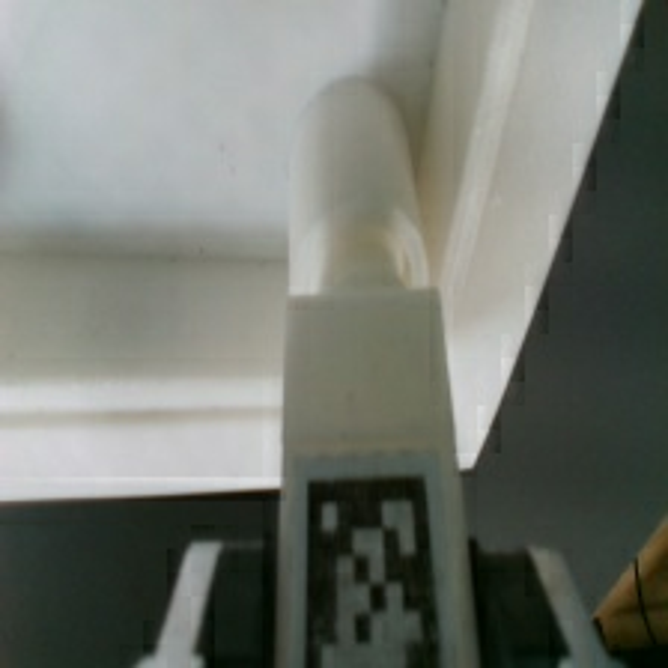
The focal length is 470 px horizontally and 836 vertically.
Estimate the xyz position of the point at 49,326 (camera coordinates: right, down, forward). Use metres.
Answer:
(-0.076, 0.000, 0.125)

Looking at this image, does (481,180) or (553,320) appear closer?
(481,180)

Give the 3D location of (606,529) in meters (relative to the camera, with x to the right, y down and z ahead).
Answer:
(0.142, 0.060, 0.251)

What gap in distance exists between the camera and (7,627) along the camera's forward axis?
23.5 cm

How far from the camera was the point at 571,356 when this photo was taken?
182mm

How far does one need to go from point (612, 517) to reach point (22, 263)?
0.27 m

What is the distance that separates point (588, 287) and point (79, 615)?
0.24 metres

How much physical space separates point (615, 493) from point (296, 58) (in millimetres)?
207

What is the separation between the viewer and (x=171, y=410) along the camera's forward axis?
0.13 meters

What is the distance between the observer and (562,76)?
0.09 meters

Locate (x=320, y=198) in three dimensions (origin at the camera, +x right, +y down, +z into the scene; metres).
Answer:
(-0.004, -0.017, 0.106)

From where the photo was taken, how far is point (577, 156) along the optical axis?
0.334 ft

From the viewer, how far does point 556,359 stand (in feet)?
0.60

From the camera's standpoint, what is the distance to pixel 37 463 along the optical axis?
129 mm

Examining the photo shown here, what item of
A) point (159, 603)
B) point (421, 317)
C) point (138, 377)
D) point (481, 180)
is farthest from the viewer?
point (159, 603)

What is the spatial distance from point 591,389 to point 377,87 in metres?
0.13

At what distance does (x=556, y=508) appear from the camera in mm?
234

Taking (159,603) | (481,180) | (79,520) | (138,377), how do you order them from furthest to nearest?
(159,603) > (79,520) > (138,377) > (481,180)

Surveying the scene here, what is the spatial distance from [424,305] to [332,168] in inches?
1.45

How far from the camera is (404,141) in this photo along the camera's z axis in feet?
0.39

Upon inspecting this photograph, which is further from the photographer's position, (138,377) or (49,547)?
(49,547)

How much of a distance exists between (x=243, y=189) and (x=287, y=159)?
0.045 feet
